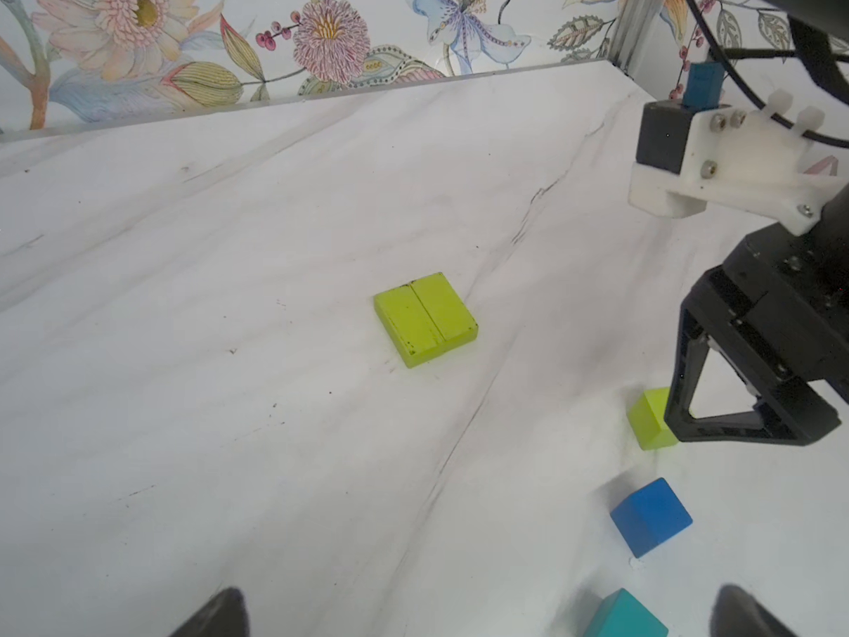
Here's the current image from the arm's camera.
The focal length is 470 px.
Which way in the image should the gripper move, vertically, to close in on the teal cube at column 626, row 634? Reply with up or down.
=> down
The gripper should line up with the teal cube at column 626, row 634; which way should it move sideways?
=> right
As seen in the frame, should the blue cube at column 650, row 517 be carried up or down to reach the teal cube at column 626, row 634?
=> down
I need the blue cube at column 650, row 517 lined up with the gripper without moving the gripper. Should I move it left or right, as it appears in the image?
=> left
i'm wondering: would 0.34 meters forward take the fingertips past the blue cube at column 650, row 517?
=> yes
